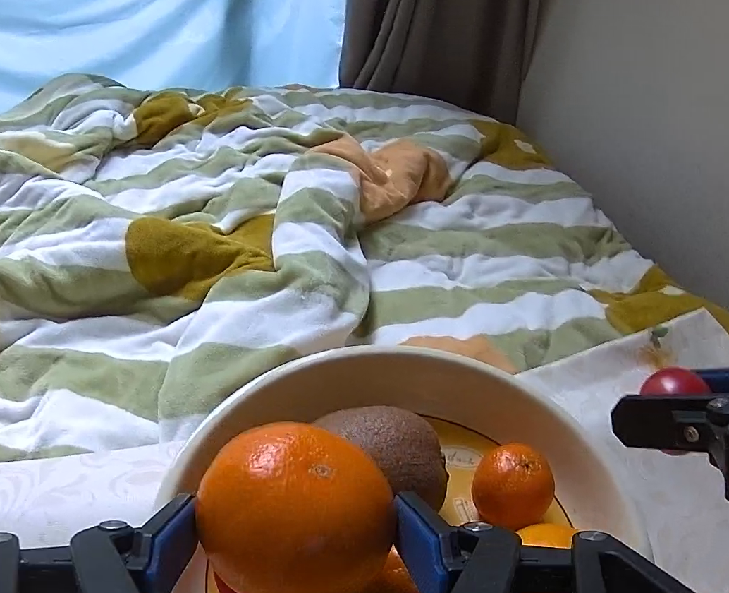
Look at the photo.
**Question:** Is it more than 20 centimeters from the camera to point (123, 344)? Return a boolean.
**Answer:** True

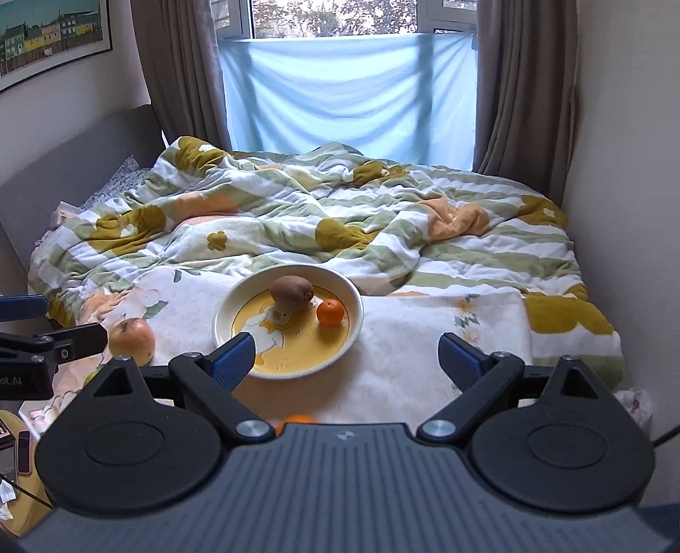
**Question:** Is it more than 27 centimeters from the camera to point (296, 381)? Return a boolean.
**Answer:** True

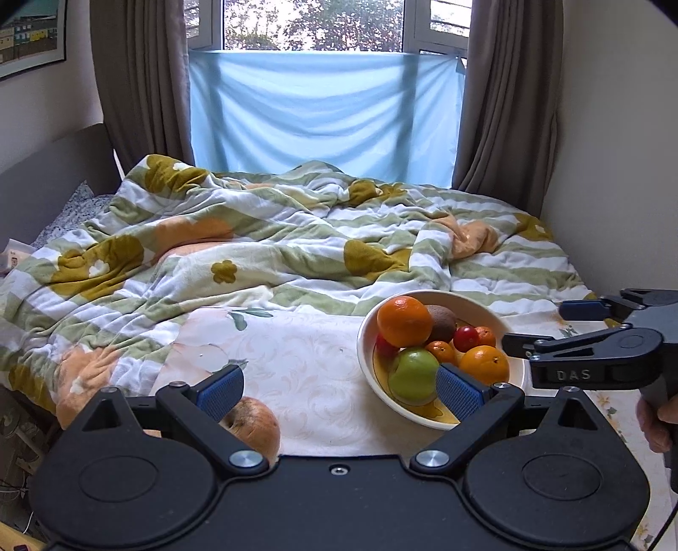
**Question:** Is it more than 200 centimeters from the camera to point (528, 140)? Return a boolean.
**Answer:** False

